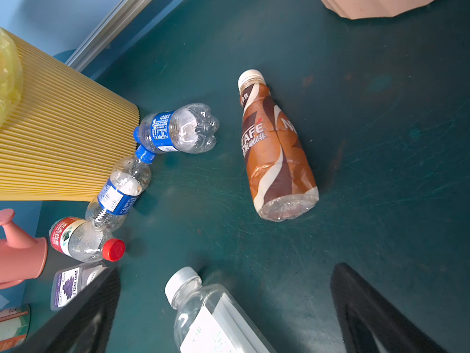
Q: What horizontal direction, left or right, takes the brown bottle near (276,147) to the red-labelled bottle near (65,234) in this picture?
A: left
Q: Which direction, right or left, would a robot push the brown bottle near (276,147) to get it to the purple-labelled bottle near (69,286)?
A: left
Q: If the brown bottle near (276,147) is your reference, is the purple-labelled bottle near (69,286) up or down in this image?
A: down
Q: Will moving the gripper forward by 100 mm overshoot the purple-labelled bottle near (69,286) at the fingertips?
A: no
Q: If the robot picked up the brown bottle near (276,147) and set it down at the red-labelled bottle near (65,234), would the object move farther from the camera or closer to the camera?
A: farther
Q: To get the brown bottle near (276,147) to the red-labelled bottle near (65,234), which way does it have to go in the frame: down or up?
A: down
